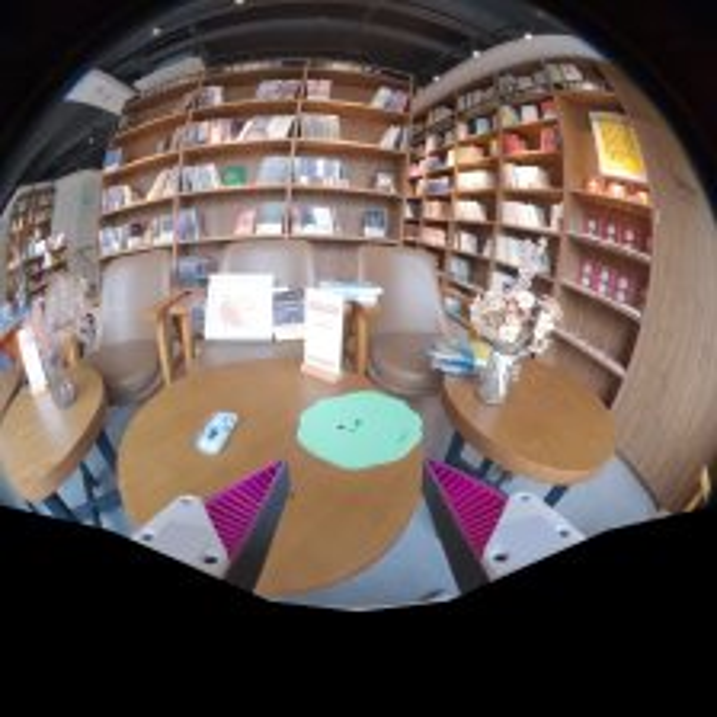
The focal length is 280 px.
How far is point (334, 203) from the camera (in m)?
2.082
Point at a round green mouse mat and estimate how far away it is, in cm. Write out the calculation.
Position in the image: (360, 427)
Edges: (299, 430), (420, 430)
Size in pixels = 420 - 299 = 121 px
Physical size ≈ 24.0 cm
Distance = focal length · physical size / size in pixels = 280 · 24.0 / 121 = 55.5 cm
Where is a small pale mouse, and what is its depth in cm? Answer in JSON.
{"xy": [216, 430], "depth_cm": 45.6}
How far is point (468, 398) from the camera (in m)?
0.673
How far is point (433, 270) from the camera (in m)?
1.410
